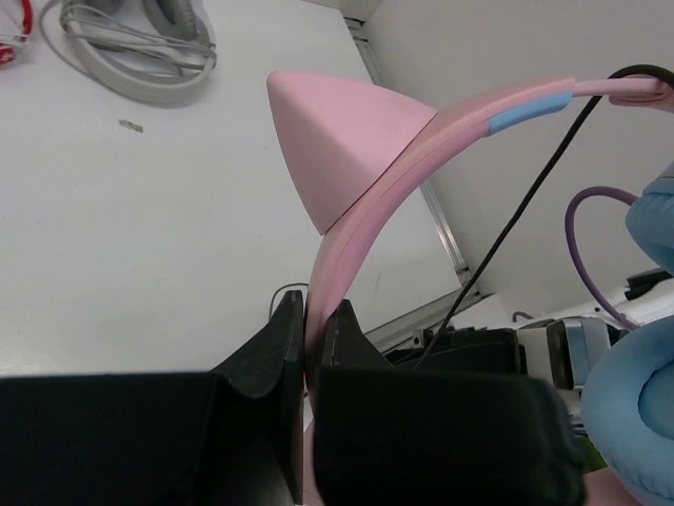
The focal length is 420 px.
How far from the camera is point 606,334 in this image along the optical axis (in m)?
0.23

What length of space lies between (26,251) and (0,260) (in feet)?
0.08

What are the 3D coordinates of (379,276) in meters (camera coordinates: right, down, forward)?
(0.076, 0.035, 0.736)

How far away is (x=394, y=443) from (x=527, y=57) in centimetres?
90.8

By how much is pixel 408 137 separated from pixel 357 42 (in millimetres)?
1004

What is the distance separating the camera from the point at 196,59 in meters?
0.61

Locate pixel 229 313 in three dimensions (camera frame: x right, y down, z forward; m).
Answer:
(-0.144, 0.076, 0.551)

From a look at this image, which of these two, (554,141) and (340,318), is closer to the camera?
(340,318)

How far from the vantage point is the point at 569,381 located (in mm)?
233

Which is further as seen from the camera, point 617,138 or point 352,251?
point 617,138

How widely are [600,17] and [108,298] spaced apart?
2.816 feet

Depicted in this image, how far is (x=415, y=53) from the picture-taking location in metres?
0.94

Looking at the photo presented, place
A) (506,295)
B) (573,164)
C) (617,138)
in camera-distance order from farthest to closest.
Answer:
1. (506,295)
2. (573,164)
3. (617,138)

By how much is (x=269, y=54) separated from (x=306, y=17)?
0.597 ft

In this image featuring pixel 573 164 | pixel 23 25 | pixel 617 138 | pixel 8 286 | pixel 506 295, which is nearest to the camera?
pixel 8 286

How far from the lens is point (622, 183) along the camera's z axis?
0.70m

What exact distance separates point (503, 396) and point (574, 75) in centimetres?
86.5

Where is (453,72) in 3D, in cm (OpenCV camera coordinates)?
(25.1, -39.7, 88.5)

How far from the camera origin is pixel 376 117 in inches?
4.45

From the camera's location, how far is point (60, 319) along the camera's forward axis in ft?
1.44

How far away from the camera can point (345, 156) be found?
0.11 meters

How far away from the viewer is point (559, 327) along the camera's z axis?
0.784 ft

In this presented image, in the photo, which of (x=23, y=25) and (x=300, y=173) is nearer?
(x=300, y=173)
